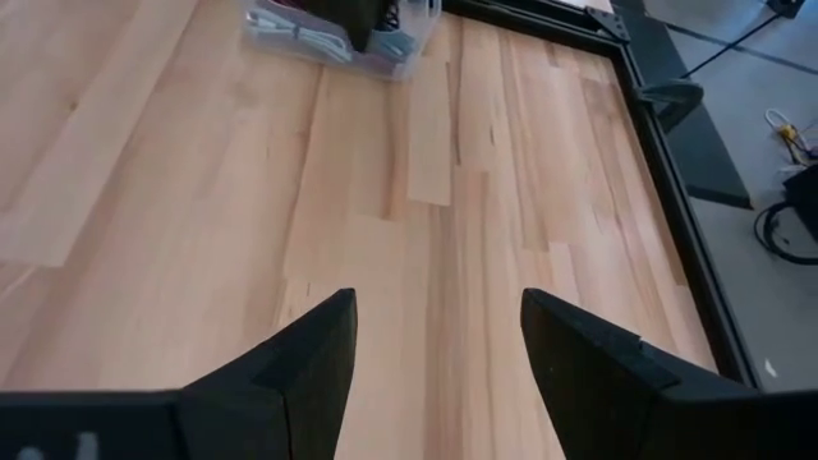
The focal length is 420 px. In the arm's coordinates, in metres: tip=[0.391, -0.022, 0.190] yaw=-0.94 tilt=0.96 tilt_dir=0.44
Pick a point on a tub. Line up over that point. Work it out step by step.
Tub: pixel (307, 38)
Spot straight below the gripper: (345, 423)
Error right in the picture ≈ -0.073 m
Error up in the picture ≈ 0.355 m
Picture right, in the arm's axes = (cos(yaw), sin(yaw)) = (cos(-0.94), sin(-0.94)) = (0.590, -0.808)
Picture up, in the arm's axes = (-sin(yaw), cos(yaw)) = (0.808, 0.590)
Move = error right × picture right + error up × picture up = -0.073 × (0.590, -0.808) + 0.355 × (0.808, 0.590) = (0.244, 0.268) m
New position = tip + move = (0.391, -0.022) + (0.244, 0.268) = (0.635, 0.246) m
Distance to move = √(0.244² + 0.268²) = 0.362 m
Lined up to begin with (within 0.02 m)? 0.362 ≥ 0.02, so no
